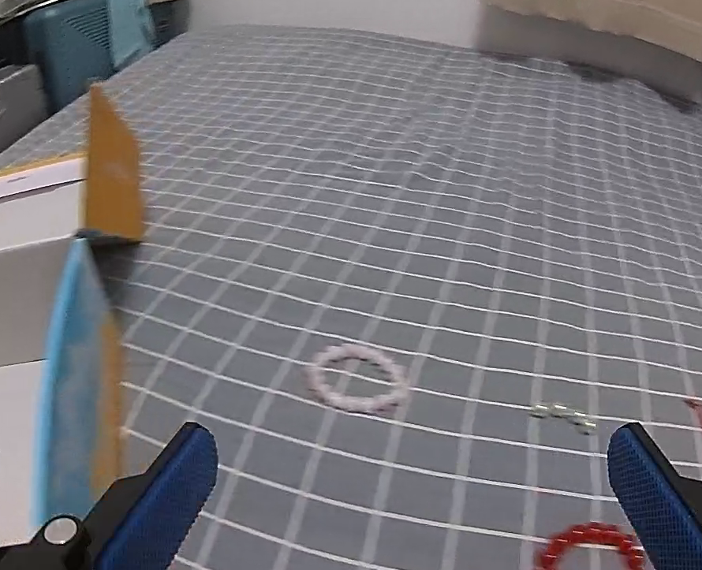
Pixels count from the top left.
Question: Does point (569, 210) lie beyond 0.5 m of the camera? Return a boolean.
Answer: True

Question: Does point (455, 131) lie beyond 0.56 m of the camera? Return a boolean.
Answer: True

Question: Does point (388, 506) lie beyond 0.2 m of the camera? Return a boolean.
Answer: True

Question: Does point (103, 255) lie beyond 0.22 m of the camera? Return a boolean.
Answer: True

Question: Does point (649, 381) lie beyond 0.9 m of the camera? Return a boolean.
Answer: False

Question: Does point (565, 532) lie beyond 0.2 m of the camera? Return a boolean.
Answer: True

